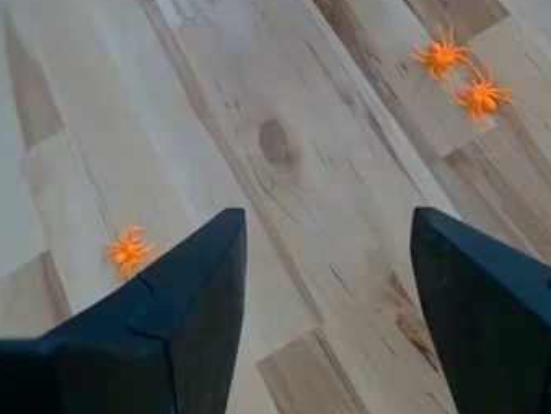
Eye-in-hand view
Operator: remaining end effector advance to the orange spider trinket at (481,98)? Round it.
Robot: 7 inches.
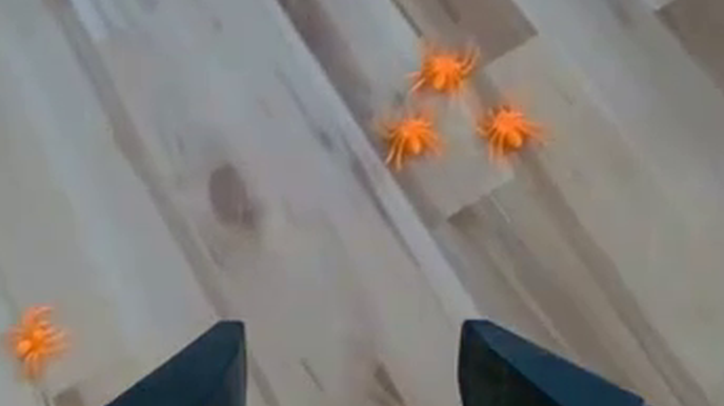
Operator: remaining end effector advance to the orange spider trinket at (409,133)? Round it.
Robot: 8 inches.
